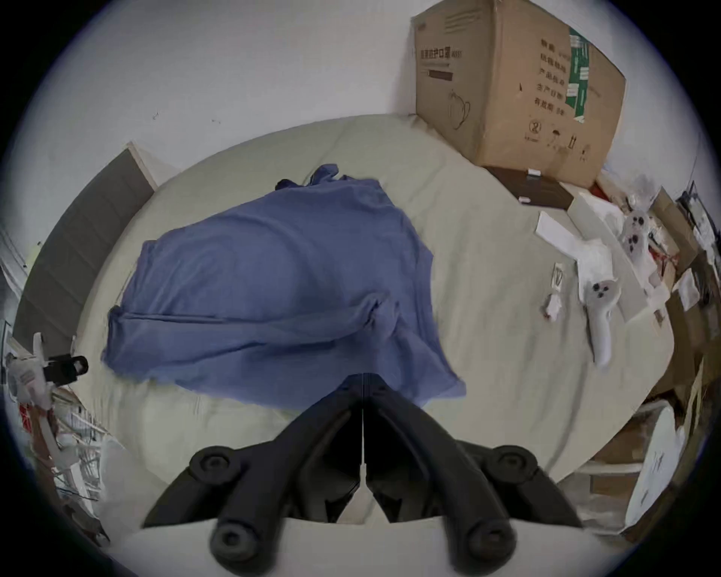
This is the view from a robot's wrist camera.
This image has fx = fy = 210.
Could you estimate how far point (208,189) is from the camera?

~49.2 cm

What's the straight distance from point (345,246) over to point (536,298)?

~26.3 cm

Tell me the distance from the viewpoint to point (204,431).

~16.5 cm

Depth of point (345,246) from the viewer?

~26.9 cm

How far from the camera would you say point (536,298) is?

~21.6 cm

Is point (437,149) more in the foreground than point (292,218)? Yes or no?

no

